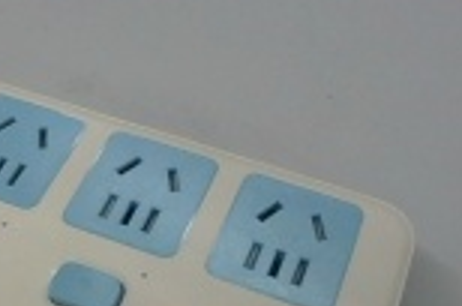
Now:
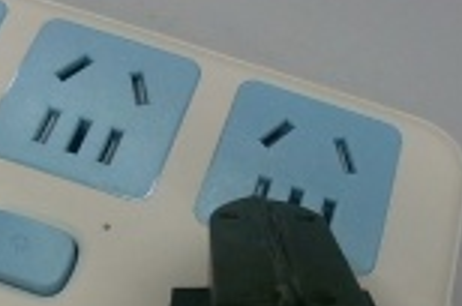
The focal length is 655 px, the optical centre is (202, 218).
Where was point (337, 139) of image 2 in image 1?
[314, 216]
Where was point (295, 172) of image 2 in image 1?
[280, 239]
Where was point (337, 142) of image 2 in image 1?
[314, 218]
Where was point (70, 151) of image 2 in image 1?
[123, 223]
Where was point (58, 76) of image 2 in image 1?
[118, 171]
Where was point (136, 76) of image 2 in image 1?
[172, 171]
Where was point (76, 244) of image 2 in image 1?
[123, 286]
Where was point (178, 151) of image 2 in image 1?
[197, 224]
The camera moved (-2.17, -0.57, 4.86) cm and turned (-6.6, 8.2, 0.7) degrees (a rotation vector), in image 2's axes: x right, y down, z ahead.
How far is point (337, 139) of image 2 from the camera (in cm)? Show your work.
In image 1: (314, 216)
Lens distortion: small
Without the rotation = (314, 216) rotated by (6.6, -8.2, -0.7) degrees = (219, 140)
Parallax in x = 219 - 337 = -118 px
Pixels from centre = 219 - 202 = 17 px
Depth = (focal length · move right - pixels from centre · move ahead) / parallax = (655 · (-2.17) - 17 · 4.86) / (-118) = (-1421.35 - 82.62) / (-118) = -1503.97 / (-118) = 12.7 cm
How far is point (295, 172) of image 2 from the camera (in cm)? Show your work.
In image 1: (280, 239)
Lens distortion: small
Without the rotation = (280, 239) rotated by (6.6, -8.2, -0.7) degrees = (186, 163)
Parallax in x = 186 - 295 = -109 px
Pixels from centre = 186 - 202 = -16 px
Depth = (focal length · move right - pixels from centre · move ahead) / parallax = (655 · (-2.17) - (-16) · 4.86) / (-109) = (-1421.35 - (-77.76)) / (-109) = -1343.59 / (-109) = 12.3 cm
